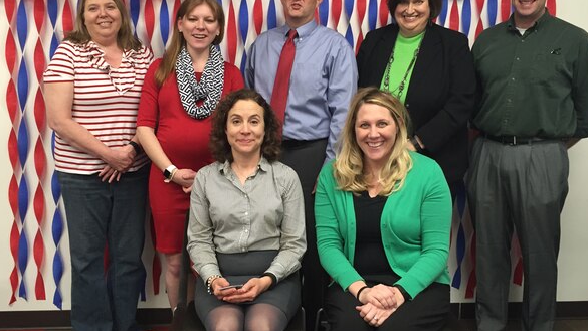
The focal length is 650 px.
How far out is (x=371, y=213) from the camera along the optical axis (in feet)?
7.35

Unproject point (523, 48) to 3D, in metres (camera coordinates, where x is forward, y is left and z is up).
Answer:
(2.71, -0.95, 0.48)

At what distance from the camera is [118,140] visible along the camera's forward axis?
2713mm

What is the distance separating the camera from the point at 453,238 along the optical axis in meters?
3.26

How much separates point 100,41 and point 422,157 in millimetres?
1414

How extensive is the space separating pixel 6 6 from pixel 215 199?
59.1 inches

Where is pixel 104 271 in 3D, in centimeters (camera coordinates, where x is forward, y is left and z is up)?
(289, 84, -47)

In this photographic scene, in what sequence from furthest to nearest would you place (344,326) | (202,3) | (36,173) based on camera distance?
(36,173) → (202,3) → (344,326)

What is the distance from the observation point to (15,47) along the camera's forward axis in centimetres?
300

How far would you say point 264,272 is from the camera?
2.28 metres

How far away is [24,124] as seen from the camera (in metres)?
3.06

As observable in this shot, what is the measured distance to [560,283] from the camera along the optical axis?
3.34m

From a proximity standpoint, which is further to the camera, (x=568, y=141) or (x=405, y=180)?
(x=568, y=141)

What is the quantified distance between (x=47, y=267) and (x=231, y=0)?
158 cm

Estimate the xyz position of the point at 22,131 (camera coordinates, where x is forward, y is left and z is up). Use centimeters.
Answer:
(307, 128, 16)

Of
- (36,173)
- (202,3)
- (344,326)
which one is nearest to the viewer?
(344,326)

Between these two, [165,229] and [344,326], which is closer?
[344,326]

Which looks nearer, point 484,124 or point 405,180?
point 405,180

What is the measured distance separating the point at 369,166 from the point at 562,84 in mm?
980

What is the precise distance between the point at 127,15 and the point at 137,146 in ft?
1.84

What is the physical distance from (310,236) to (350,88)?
63 cm

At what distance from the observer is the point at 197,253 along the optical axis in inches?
89.8

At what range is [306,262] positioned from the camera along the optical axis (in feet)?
8.84
